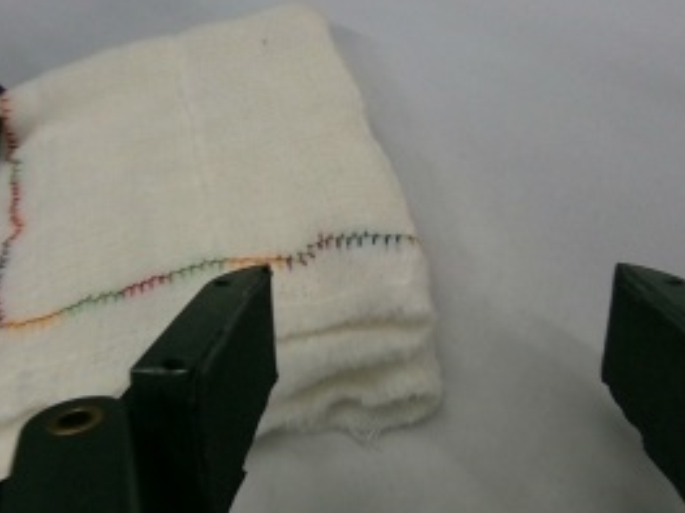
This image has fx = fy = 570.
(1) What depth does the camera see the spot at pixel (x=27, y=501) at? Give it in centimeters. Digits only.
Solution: 5.5
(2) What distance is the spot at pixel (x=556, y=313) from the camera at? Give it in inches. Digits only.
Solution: 4.9
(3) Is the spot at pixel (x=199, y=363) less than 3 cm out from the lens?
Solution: No.
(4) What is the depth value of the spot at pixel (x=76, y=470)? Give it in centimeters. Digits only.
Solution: 5.9
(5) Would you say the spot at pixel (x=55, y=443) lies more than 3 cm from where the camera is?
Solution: Yes.
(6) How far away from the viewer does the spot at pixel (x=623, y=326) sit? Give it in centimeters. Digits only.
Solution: 8.4
